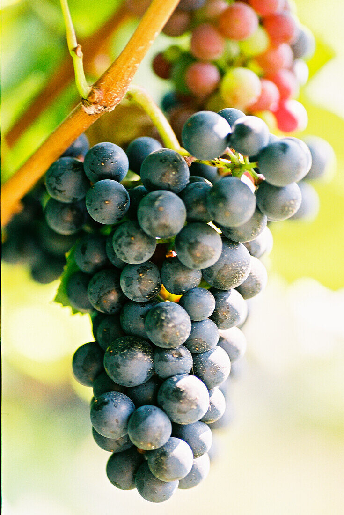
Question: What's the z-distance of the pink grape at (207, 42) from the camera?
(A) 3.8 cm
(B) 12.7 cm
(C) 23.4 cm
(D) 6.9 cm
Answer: C

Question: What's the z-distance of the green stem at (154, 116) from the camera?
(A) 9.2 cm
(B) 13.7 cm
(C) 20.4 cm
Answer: C

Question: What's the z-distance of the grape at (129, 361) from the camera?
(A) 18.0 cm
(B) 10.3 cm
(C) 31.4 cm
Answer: A

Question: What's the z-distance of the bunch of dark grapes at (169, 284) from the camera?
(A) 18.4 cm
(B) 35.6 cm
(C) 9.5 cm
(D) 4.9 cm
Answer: A

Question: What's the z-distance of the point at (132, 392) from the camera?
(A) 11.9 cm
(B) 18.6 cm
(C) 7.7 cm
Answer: B

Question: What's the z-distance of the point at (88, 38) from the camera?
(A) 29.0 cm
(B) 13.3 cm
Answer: A

